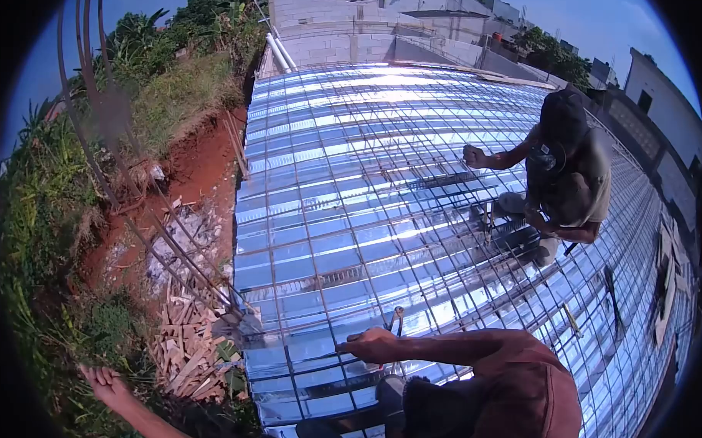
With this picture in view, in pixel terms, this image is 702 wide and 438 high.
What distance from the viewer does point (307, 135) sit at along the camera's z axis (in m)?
1.299

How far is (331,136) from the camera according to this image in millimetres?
1287

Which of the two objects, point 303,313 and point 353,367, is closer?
point 353,367

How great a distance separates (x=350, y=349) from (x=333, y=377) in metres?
0.195

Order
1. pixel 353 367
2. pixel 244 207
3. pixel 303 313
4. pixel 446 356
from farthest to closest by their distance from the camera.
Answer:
pixel 244 207
pixel 303 313
pixel 353 367
pixel 446 356

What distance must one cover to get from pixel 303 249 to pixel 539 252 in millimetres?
992

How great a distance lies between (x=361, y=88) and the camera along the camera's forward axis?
5.907 feet

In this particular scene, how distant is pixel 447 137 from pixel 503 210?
2.089 ft

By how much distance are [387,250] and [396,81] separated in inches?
70.87

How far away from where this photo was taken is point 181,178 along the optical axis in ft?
26.189

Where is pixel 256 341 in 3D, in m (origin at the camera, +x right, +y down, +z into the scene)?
(-0.312, 0.406, 0.661)

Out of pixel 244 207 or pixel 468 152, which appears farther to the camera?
pixel 244 207

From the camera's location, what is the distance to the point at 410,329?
654 millimetres

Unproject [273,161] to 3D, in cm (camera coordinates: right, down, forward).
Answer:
(-41.3, -30.6, 118.6)

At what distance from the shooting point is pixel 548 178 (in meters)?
0.690

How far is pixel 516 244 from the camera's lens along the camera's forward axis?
908 millimetres

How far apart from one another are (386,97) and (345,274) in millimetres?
1464

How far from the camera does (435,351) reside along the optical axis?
377 mm

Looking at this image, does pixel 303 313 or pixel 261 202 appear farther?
pixel 261 202

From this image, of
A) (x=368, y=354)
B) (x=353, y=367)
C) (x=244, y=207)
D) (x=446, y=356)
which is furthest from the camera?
(x=244, y=207)

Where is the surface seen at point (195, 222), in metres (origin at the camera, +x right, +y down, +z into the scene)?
(-6.522, 0.163, 8.342)

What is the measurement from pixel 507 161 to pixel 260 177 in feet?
3.920

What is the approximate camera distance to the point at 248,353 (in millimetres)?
602
